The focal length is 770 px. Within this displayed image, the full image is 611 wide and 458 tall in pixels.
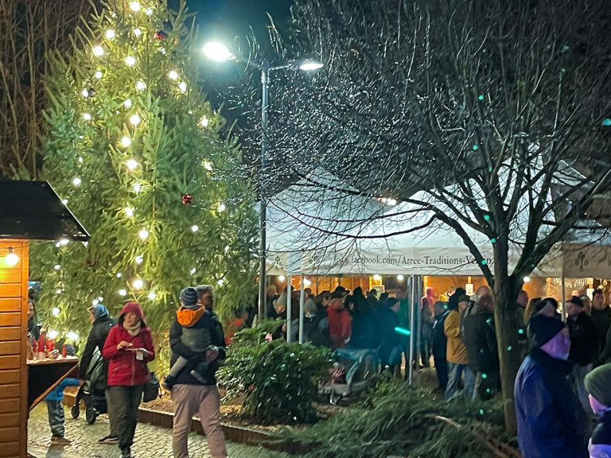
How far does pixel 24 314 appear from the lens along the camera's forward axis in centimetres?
772

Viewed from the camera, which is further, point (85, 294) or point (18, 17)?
point (18, 17)

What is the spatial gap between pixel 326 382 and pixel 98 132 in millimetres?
5687

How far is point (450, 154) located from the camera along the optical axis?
8844 mm

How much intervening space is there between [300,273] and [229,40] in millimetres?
3909

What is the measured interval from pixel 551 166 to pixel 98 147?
7.54 metres

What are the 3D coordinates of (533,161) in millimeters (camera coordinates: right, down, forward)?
(2759, -814, 9370)

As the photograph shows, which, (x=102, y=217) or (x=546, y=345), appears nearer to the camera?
(x=546, y=345)

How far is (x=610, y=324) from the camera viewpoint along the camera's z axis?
1068 cm

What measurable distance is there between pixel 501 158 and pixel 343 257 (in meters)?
3.50

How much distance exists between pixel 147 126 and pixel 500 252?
6.45 metres

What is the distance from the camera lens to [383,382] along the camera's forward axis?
10.2 meters

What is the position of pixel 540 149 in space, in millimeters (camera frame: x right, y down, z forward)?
(2501, -851, 8235)

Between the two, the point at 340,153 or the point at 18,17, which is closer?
the point at 340,153

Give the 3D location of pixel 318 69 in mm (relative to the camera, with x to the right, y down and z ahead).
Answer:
(171, -2088, 10104)

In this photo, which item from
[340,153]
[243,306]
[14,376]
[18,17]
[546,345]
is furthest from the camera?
[18,17]

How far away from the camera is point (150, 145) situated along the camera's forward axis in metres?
12.2

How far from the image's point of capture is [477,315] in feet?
34.1

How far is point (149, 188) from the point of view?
12.3 metres

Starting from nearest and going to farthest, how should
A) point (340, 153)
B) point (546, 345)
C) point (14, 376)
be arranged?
point (546, 345) < point (14, 376) < point (340, 153)

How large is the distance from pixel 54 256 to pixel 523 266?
787 centimetres

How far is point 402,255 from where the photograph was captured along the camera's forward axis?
11162mm

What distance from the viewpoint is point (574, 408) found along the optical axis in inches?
184
